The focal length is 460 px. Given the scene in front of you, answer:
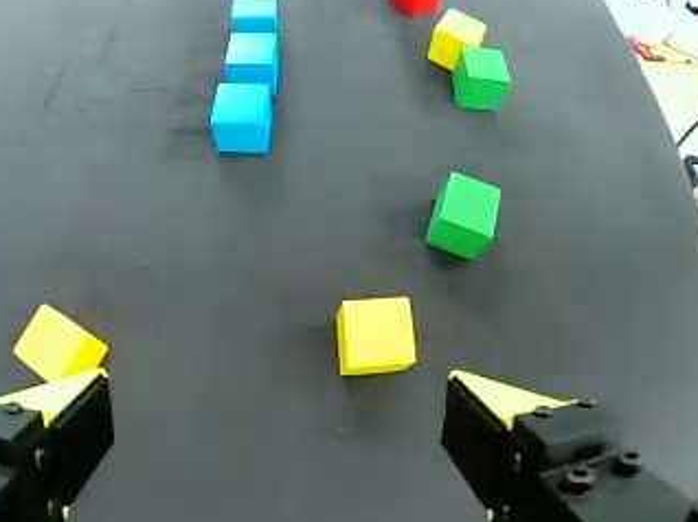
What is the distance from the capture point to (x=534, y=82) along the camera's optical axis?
1.028 ft

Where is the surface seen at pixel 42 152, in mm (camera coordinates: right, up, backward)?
(-198, 68, -247)

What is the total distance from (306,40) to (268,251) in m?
0.165

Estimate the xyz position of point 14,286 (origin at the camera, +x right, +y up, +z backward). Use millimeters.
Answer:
(-188, -20, -213)

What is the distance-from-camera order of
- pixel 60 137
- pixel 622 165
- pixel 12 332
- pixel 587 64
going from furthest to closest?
pixel 587 64 > pixel 622 165 > pixel 60 137 > pixel 12 332

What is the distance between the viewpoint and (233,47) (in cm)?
25.6

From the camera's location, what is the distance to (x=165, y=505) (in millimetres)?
185

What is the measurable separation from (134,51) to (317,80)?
13.9 centimetres

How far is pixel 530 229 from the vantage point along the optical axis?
264 millimetres

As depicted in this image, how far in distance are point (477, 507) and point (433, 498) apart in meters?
0.024

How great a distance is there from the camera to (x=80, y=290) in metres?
0.219

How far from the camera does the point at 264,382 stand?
0.215 metres

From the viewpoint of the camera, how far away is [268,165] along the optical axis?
0.261 meters

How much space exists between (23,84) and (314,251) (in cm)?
25.9

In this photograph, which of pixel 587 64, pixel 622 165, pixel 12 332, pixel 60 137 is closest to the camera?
pixel 12 332

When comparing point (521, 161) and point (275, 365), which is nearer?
point (275, 365)

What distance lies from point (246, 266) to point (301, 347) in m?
0.051

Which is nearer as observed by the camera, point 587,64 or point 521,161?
point 521,161

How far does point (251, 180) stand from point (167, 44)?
0.139 metres

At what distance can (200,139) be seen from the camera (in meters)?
0.263

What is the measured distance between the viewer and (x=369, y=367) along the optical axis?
19.8cm

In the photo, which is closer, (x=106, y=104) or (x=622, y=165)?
(x=106, y=104)

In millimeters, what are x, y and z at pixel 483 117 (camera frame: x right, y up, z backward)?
(93, 94, -293)
